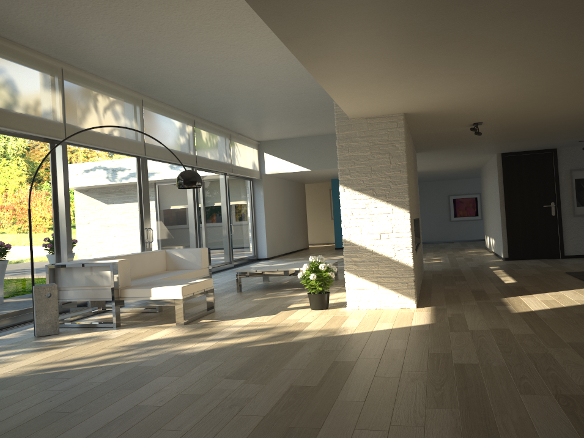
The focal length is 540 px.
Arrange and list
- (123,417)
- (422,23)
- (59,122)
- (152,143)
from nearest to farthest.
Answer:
(123,417) < (422,23) < (59,122) < (152,143)

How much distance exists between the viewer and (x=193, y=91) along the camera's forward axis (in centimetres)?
838

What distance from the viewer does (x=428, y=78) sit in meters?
4.11

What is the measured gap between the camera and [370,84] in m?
4.19

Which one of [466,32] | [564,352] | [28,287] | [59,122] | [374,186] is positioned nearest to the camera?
[466,32]

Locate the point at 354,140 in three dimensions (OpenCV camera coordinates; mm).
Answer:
(639, -805, 5554)

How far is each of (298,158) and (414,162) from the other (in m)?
6.06

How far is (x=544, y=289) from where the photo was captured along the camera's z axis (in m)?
6.17

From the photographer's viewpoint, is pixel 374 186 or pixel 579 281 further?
pixel 579 281

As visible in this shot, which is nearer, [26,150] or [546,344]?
[546,344]

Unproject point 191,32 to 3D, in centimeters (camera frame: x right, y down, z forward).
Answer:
(-109, -202, 583)

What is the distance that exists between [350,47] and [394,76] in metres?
0.84

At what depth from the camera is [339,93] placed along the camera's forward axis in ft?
14.5

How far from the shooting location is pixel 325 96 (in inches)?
367

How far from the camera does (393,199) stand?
546 cm

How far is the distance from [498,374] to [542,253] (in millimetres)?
7455

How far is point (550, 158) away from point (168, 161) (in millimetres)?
6700

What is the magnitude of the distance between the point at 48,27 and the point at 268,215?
916 centimetres

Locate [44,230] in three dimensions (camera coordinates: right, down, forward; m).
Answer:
(-2.90, 0.13, 6.32)

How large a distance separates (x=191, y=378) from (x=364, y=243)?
8.77 feet

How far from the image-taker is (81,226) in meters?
6.85

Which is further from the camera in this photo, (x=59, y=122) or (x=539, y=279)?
(x=539, y=279)

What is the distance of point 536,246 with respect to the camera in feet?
32.1
